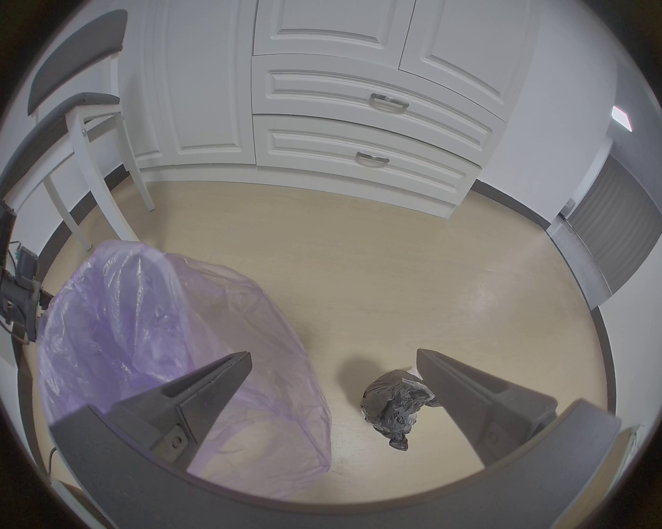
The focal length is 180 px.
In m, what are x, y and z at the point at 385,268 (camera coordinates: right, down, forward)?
(0.146, 0.008, 0.459)

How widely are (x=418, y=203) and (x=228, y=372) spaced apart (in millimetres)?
747

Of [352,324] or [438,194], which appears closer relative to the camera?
[352,324]

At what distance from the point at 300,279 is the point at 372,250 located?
0.22 m

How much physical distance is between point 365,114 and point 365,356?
611 millimetres

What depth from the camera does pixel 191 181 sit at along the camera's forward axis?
61.7 centimetres

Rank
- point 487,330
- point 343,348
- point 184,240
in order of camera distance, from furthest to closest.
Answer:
point 184,240 → point 487,330 → point 343,348

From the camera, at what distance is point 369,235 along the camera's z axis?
0.53m

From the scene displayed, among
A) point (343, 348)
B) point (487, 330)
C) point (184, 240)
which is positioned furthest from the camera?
point (184, 240)

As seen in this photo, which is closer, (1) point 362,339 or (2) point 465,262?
(1) point 362,339

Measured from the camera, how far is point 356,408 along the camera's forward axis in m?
0.26

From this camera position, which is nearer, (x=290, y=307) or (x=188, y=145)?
(x=290, y=307)

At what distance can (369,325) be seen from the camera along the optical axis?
1.174 feet

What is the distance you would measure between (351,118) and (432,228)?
0.47 meters

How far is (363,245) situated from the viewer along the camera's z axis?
0.50 meters

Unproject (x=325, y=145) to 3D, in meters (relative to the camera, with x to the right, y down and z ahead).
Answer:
(-0.017, -0.378, 0.502)

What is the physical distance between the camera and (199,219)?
0.48 m

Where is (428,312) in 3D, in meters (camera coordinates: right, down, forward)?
(0.237, 0.115, 0.393)

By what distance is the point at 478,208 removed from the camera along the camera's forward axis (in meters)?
0.85

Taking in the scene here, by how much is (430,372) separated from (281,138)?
652 mm

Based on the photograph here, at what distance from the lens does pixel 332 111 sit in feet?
1.35

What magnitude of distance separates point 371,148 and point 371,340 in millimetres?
543

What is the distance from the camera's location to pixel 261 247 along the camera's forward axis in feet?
1.47
